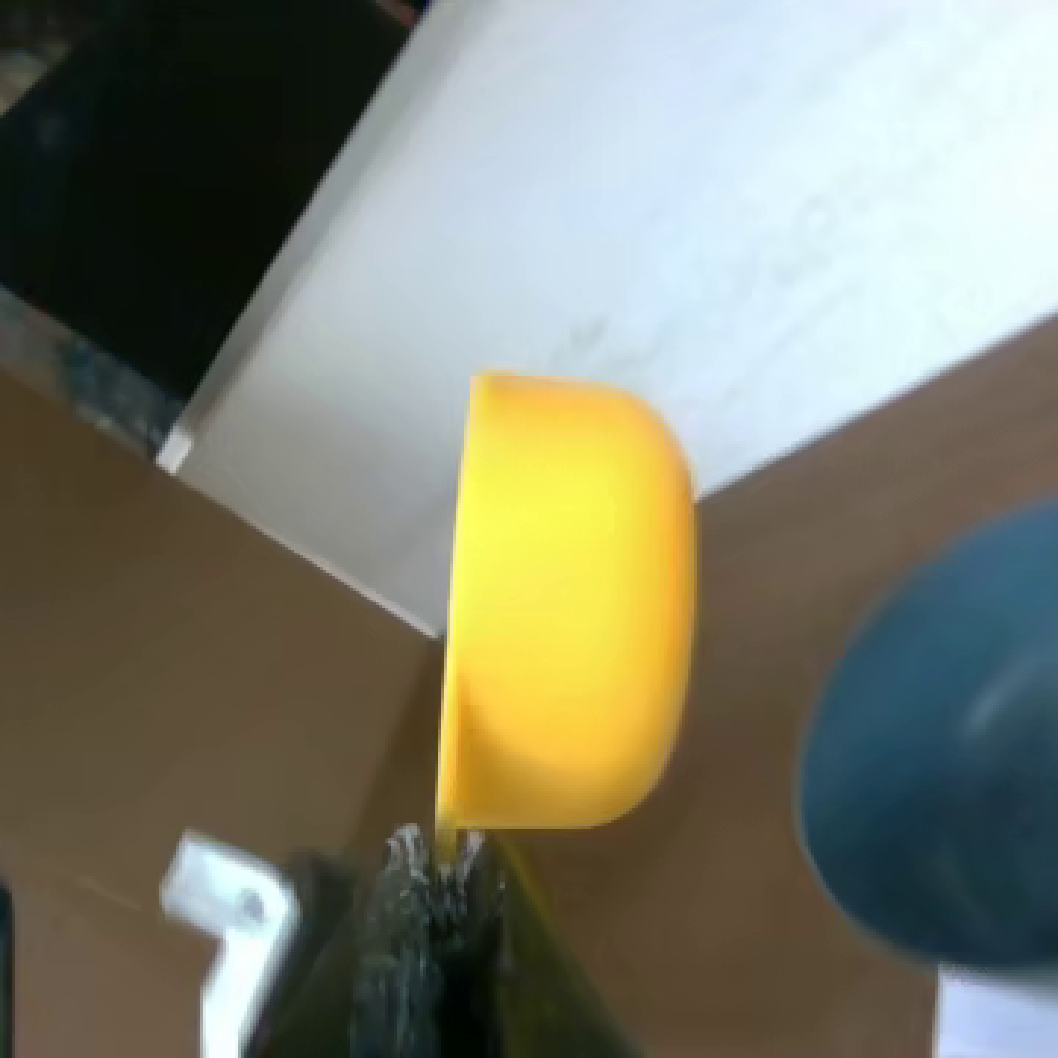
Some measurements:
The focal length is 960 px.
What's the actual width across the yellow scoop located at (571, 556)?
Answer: 2.5 centimetres
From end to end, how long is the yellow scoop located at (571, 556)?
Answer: 4.8 centimetres
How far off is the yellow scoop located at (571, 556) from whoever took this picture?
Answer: 9.4 centimetres
